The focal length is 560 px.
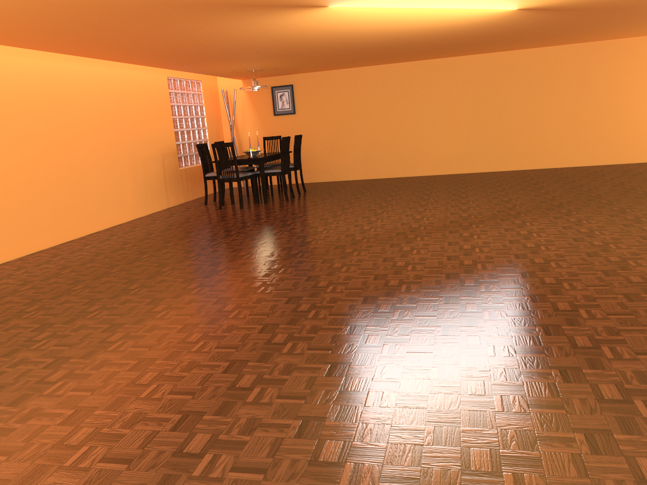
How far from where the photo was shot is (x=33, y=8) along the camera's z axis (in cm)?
323

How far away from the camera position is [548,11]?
16.1 ft

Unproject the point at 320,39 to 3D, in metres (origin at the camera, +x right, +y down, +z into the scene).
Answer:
(-0.03, -1.95, 5.37)

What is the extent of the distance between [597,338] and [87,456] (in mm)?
1907

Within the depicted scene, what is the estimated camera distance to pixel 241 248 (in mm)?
4513

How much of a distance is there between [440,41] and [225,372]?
17.1ft

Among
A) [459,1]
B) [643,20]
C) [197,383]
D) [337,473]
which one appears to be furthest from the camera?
[643,20]

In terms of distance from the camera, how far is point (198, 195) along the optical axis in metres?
8.31

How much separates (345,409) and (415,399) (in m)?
0.24

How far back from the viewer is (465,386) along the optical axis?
194 centimetres

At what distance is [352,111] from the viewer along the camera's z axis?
28.6 ft

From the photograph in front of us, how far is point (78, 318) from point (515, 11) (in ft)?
13.6

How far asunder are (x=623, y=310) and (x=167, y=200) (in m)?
6.06

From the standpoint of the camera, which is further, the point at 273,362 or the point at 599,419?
the point at 273,362

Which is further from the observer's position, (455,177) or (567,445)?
(455,177)

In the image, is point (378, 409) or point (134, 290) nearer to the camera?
point (378, 409)

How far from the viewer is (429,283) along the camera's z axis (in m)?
3.15

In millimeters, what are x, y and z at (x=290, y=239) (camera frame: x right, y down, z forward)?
(-274, -29, 4719)

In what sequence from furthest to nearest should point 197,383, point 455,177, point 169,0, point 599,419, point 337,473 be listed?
1. point 455,177
2. point 169,0
3. point 197,383
4. point 599,419
5. point 337,473

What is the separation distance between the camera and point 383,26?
4917mm

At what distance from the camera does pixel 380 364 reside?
2171 millimetres

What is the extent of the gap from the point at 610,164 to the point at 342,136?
155 inches

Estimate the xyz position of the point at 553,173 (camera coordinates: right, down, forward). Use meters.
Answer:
(3.13, -0.94, 7.63)
